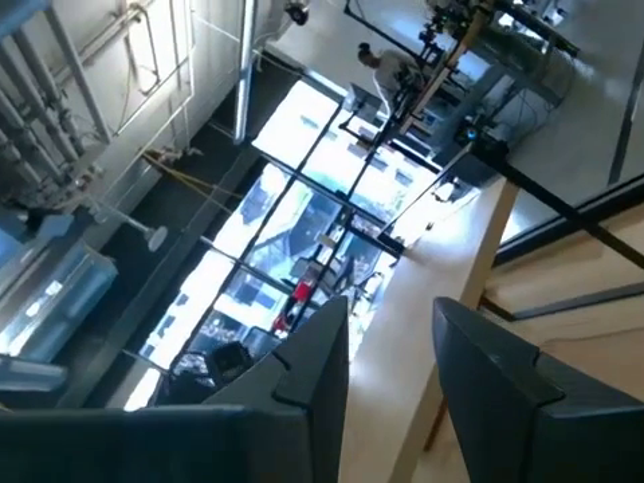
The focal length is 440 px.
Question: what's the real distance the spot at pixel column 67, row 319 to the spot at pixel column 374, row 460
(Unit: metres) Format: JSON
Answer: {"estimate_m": 3.61}

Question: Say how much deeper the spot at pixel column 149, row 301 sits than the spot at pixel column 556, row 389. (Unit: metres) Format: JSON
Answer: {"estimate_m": 3.64}

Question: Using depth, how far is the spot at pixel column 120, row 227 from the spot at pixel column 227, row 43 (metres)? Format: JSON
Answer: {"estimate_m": 1.82}

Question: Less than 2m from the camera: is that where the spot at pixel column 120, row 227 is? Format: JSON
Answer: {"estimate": false}

